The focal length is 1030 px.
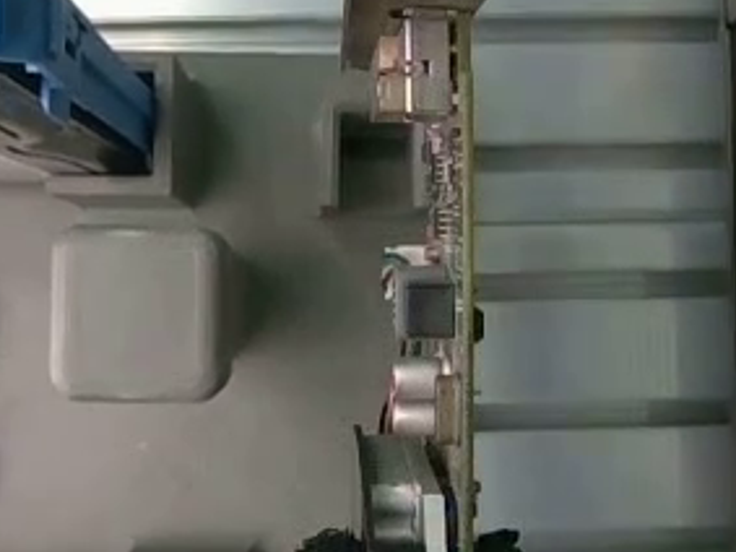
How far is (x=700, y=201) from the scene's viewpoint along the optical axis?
319 mm

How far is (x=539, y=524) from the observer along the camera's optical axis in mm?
317

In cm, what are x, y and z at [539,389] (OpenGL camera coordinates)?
(5.3, -3.5, -31.7)

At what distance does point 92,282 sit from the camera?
168mm

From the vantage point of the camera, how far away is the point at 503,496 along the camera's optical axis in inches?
12.47

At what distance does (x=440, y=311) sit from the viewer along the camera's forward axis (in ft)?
0.51

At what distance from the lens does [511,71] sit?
0.32 m

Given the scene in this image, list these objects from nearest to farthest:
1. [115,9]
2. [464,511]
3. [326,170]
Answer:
[464,511], [326,170], [115,9]

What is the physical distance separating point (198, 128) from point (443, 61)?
0.552 feet

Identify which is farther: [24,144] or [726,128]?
[726,128]

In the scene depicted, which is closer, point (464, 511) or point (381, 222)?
point (464, 511)

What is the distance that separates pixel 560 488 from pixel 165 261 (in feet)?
0.62

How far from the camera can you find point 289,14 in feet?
1.04

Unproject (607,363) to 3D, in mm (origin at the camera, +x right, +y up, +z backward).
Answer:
(74, -27, -318)

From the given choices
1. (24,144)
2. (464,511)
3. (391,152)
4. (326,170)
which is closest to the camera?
(464,511)

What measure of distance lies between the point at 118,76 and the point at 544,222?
0.14m

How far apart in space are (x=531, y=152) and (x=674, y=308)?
0.07 meters

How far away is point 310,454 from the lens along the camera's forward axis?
31.0cm

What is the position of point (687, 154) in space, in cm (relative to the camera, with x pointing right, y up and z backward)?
(9.9, 3.8, -31.9)

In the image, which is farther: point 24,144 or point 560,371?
point 560,371

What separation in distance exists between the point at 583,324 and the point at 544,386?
0.02 m

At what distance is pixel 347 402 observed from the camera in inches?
12.22
